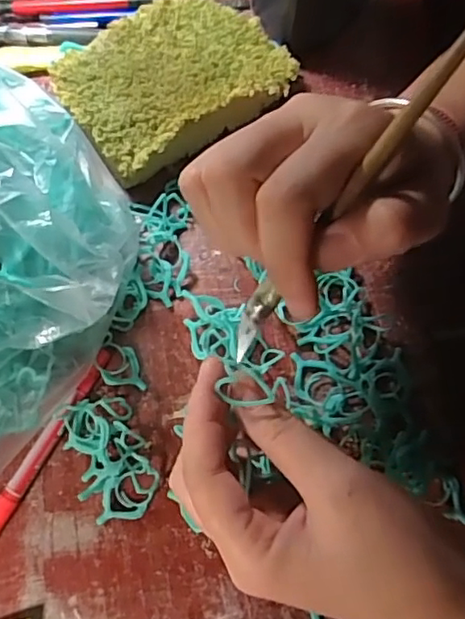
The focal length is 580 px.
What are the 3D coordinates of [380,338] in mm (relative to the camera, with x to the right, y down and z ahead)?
(88, 17, 351)

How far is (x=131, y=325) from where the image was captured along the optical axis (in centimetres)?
34.6

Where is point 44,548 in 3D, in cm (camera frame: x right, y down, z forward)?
(-10.2, 13.0, 31.2)

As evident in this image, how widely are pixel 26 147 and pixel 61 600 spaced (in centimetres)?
23.2

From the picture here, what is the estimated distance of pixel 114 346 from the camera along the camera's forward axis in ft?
1.117

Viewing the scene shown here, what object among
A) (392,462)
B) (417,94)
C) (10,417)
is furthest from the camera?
(392,462)

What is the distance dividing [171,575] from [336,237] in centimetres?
20.9

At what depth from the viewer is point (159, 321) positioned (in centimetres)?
35.0

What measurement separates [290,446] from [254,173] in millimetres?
105

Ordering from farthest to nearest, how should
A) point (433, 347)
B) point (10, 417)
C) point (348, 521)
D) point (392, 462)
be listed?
point (433, 347) > point (392, 462) > point (10, 417) > point (348, 521)

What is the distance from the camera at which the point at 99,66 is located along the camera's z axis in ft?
1.175

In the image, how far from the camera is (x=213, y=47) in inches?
14.39

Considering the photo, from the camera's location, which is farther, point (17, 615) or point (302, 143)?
point (17, 615)

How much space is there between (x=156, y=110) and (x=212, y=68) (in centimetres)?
4.5

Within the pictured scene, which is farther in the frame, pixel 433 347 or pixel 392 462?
pixel 433 347

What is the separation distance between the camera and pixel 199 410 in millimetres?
234

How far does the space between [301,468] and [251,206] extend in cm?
10.0

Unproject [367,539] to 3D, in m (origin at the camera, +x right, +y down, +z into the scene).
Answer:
(0.047, 0.081, 0.208)

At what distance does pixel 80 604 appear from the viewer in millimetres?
305

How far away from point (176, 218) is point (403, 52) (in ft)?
0.682

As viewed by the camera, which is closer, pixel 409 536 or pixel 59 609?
pixel 409 536

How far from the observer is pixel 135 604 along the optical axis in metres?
0.306

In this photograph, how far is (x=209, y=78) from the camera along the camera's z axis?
1.165 feet
